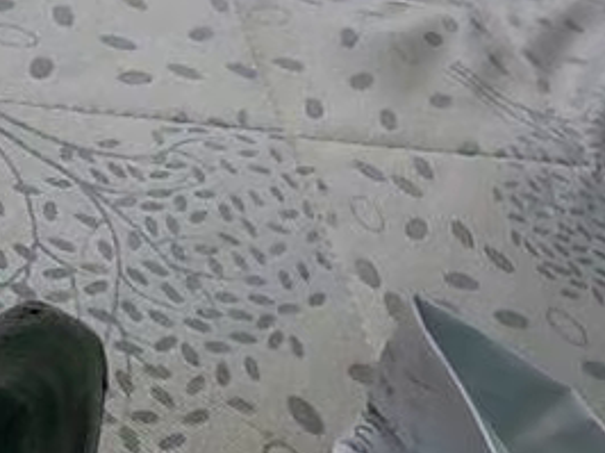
| camera-to-point at <371, 379> distance | 7.4in |
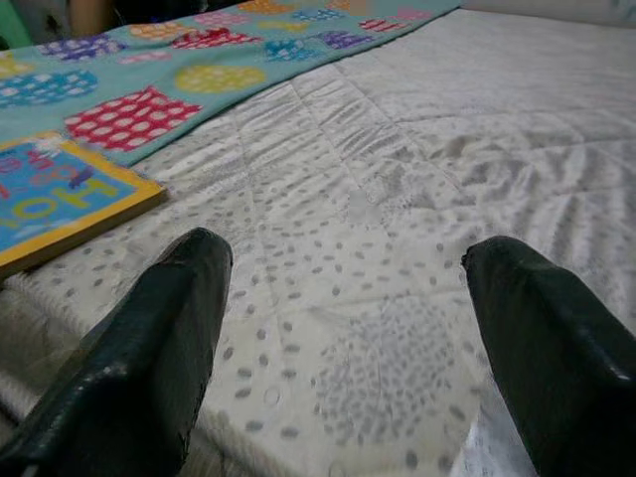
| camera-to-point at <364, 80> distance | 25.4in |
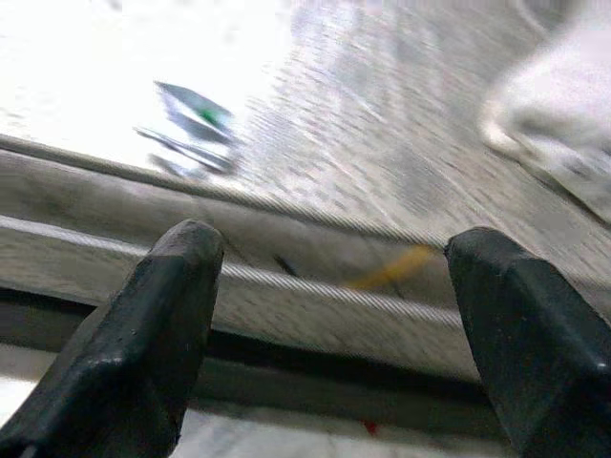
| camera-to-point at <583, 326> distance | 2.4in |
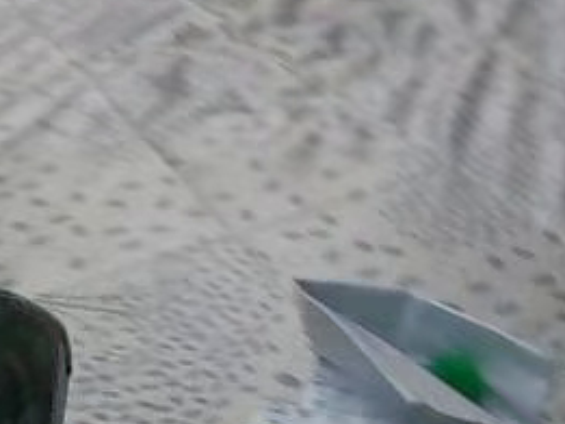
| camera-to-point at <353, 33> distance | 19.9in |
